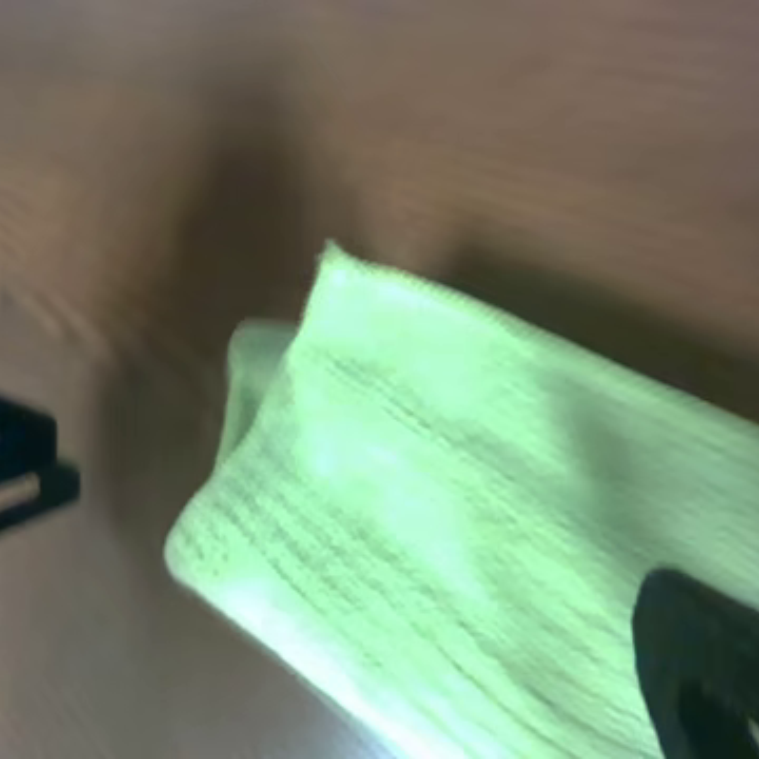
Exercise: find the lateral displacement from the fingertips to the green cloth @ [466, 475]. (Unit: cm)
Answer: right 4.9 cm
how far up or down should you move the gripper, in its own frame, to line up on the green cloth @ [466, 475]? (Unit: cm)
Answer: down 3.3 cm
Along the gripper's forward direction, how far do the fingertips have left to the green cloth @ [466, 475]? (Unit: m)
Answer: 0.091 m
